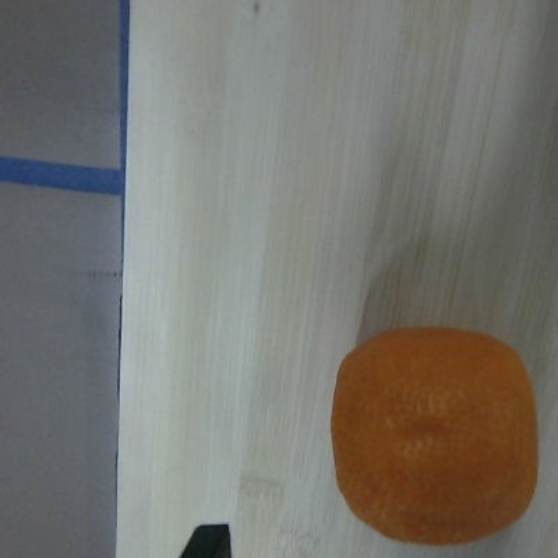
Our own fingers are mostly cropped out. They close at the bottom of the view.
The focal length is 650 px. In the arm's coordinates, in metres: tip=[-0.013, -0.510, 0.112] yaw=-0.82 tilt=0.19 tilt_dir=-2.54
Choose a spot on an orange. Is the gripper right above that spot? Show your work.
Orange: pixel (434, 438)
Spot straight below the gripper: (416, 461)
Gap right in the picture ≈ 0.006 m
Gap up in the picture ≈ 0.007 m
Picture right, in the arm's axes = (cos(yaw), sin(yaw)) = (cos(-0.82), sin(-0.82)) = (0.682, -0.731)
Picture up, in the arm's axes = (-sin(yaw), cos(yaw)) = (0.731, 0.682)
Move = gap right × picture right + gap up × picture up = 0.006 × (0.682, -0.731) + 0.007 × (0.731, 0.682) = (0.009, 0.000) m
Goal = tip + move = (-0.013, -0.510) + (0.009, 0.000) = (-0.004, -0.510) m
Length of the move = √(0.009² + 0.000²) = 0.009 m
Lined up (within 0.02 m)? 0.009 < 0.02, so yes
